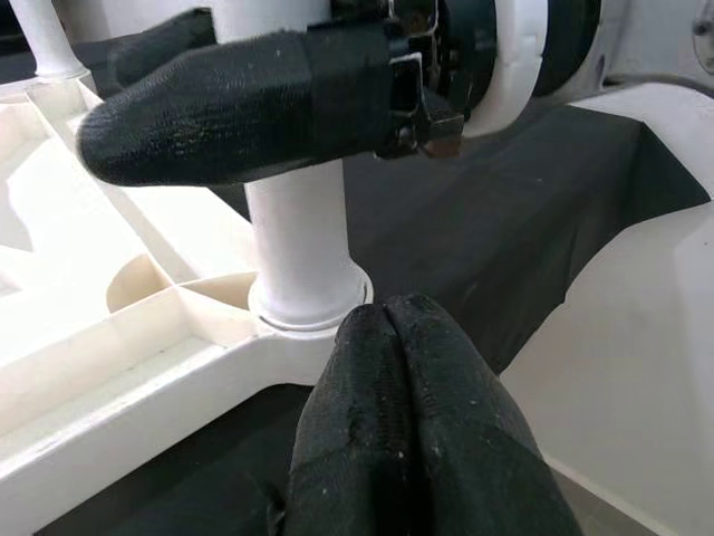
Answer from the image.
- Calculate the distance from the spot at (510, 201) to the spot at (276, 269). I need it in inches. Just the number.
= 8.3
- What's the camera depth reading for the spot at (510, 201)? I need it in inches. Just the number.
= 12.6
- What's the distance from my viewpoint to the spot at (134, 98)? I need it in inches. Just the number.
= 3.4
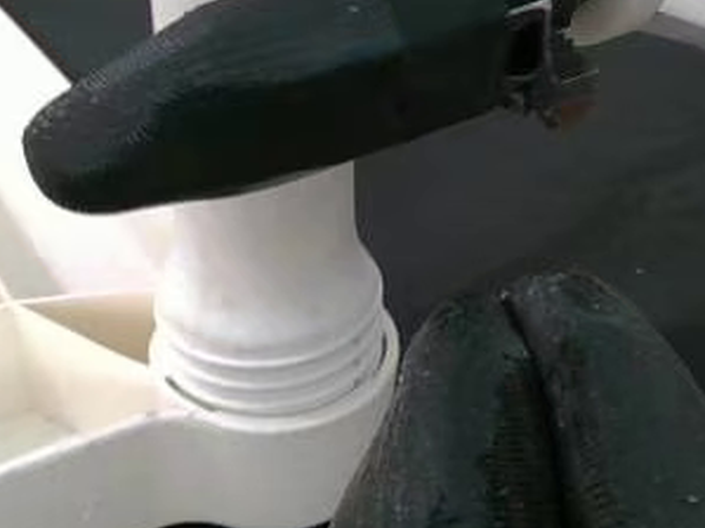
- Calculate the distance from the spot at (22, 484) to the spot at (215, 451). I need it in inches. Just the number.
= 1.5
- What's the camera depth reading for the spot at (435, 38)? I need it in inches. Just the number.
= 5.3
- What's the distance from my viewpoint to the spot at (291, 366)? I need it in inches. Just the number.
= 7.9
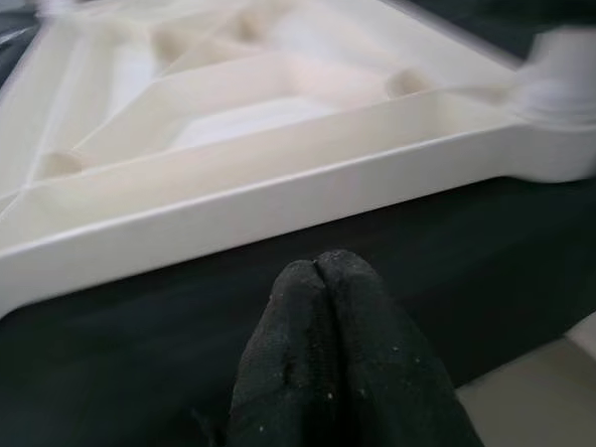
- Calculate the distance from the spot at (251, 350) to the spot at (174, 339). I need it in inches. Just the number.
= 3.8
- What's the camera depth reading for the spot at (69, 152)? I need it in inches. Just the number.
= 8.3
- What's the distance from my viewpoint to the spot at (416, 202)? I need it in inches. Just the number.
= 7.7
